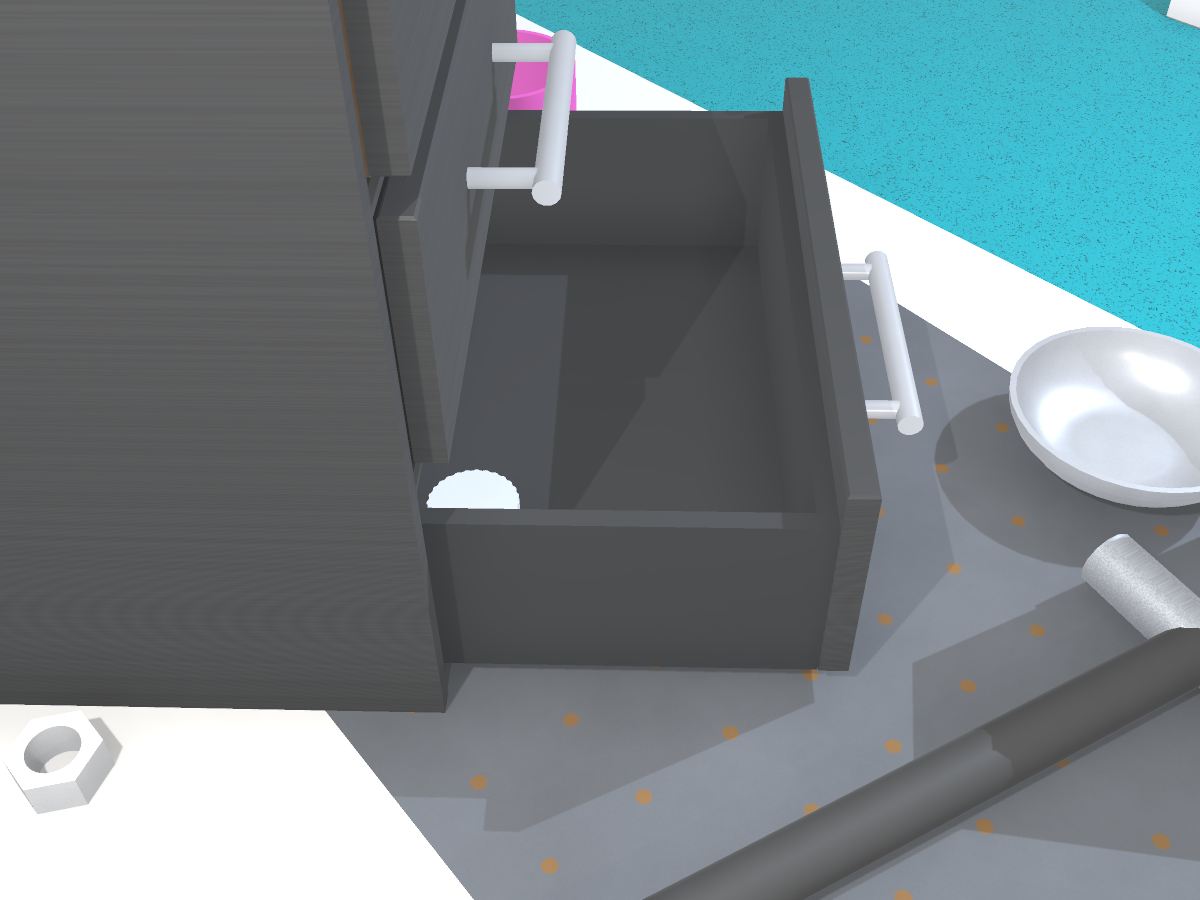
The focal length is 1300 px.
- What depth does the camera see the bowl at [1113, 413] at?
- 63.8 cm
- Please compute the straight-line distance between point [955, 659] and the bowl at [1113, 413].
- 18.0 cm
- What distance is there between point [710, 180] and the nut at [50, 744]?
- 42.6 cm
- So which is further, the nut at [50, 744] or point [710, 180]?
- point [710, 180]
- Under 60 cm from the camera, point [946, 760]?
- yes
- Point [614, 101] and point [875, 290]: distance?
- 33.3 cm
- Is the camera closer to point [955, 659] than to point [614, 101]?
- yes
